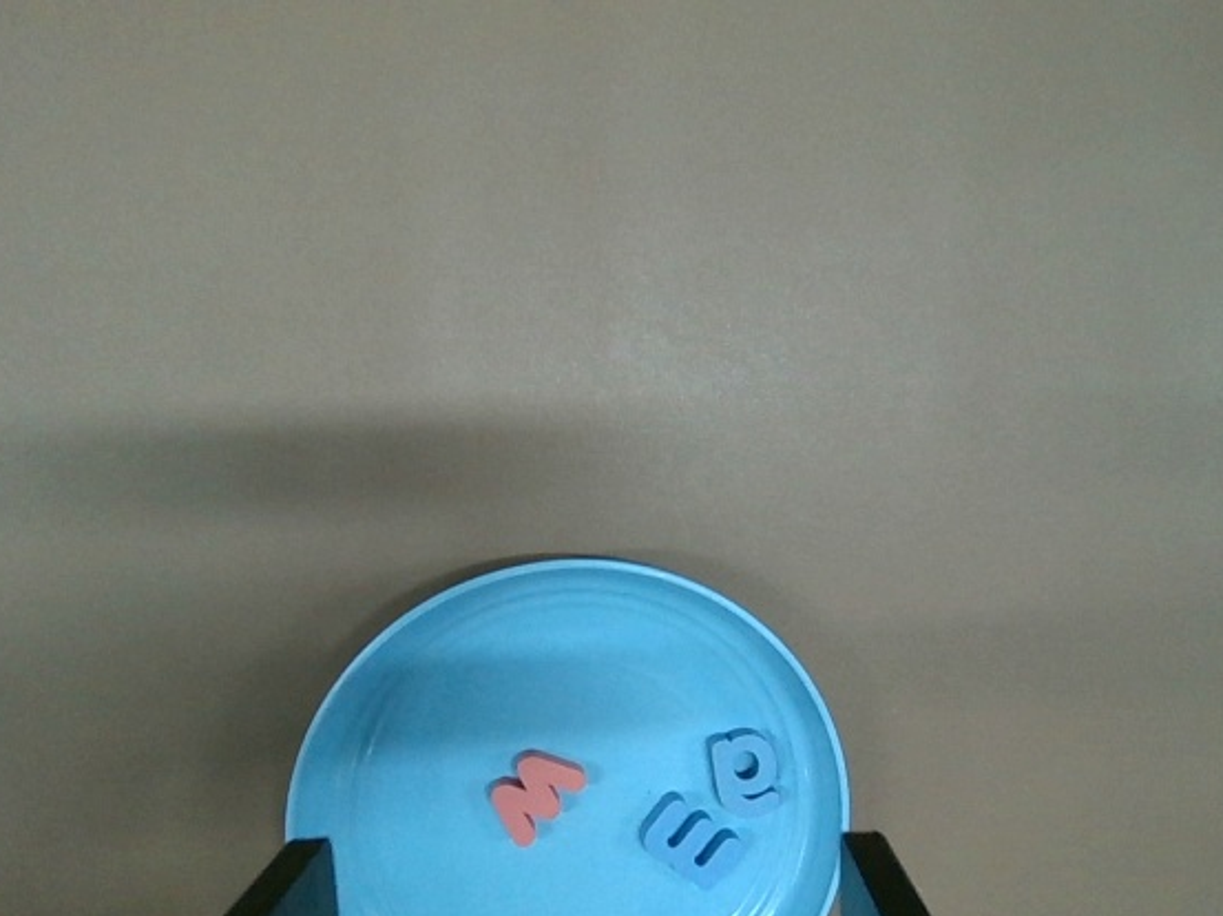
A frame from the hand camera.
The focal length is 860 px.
Input: Jaw opening for the red letter?
Output: approx. 0.9 in
Input: Tell me how long the red letter is, end to end.
Output: approx. 1.2 in
Input: Find the distance between the red letter and the camera.
Output: approx. 12.1 in
